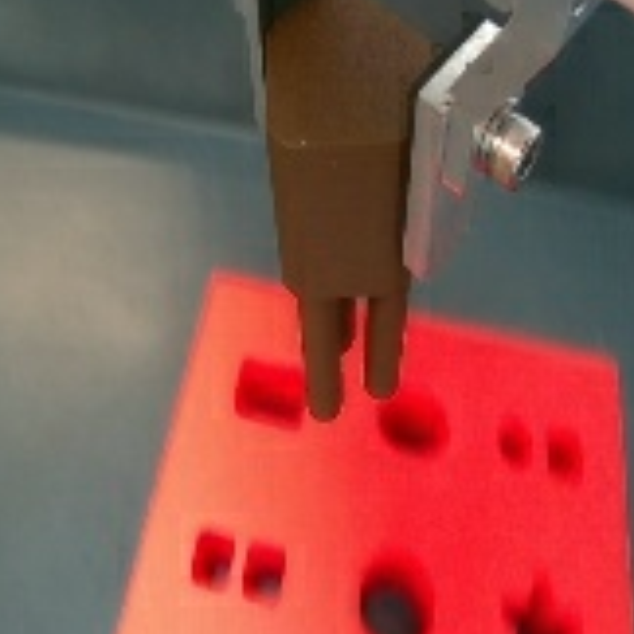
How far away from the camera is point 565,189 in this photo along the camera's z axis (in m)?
0.44

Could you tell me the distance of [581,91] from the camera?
1.270 feet

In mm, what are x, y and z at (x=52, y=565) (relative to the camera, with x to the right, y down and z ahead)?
(-143, 101, 334)

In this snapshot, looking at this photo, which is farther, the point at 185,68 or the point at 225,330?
the point at 185,68

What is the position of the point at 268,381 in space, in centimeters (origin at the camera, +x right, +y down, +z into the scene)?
(-2.7, 2.7, 34.0)

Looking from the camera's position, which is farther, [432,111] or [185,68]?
[185,68]

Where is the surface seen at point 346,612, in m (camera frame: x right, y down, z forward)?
(0.013, 0.100, 0.278)

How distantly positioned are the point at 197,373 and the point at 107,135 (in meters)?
0.21

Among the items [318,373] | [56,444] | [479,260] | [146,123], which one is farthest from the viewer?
[146,123]

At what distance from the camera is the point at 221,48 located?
16.80 inches

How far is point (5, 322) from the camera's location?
39.4cm

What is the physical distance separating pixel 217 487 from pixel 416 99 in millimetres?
220

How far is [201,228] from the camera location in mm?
426

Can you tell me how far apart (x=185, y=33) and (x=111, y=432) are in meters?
0.21

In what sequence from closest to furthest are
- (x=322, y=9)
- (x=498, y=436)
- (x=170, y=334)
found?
1. (x=322, y=9)
2. (x=498, y=436)
3. (x=170, y=334)

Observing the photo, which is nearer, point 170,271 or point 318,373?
point 318,373

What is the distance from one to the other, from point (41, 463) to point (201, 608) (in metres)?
0.14

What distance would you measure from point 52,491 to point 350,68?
0.974 ft

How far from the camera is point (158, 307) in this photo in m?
0.40

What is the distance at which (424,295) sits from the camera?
405 mm

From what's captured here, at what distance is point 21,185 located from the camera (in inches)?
17.34

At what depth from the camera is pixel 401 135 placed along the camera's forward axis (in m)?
0.12

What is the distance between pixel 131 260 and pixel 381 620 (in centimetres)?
23.7
